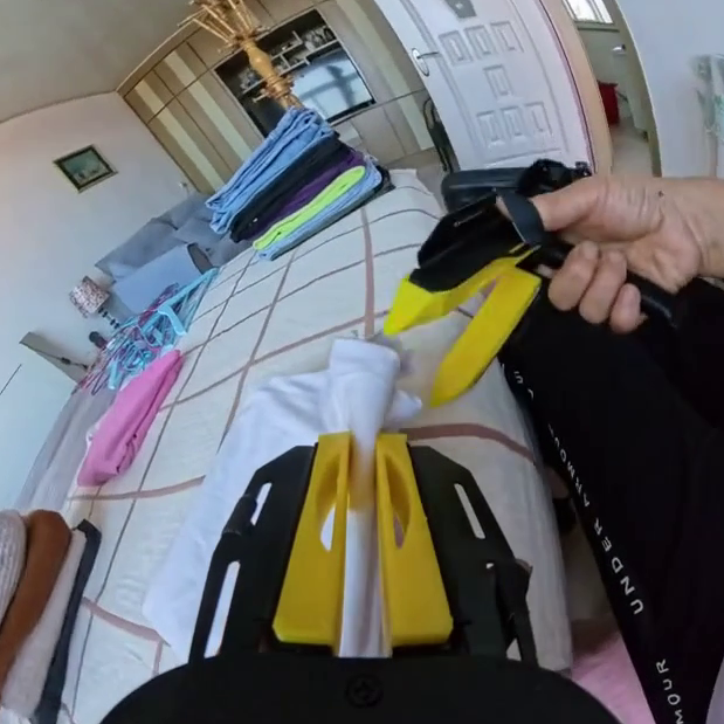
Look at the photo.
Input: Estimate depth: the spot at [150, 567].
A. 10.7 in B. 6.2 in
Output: A
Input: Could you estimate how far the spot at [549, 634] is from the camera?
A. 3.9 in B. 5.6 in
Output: B
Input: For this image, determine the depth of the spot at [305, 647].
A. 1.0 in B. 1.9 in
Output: B
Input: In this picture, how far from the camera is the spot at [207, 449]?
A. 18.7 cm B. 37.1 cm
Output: B
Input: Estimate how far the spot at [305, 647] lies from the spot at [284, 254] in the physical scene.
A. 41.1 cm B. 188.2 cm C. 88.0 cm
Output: C
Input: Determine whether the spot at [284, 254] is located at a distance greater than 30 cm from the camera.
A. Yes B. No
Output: A
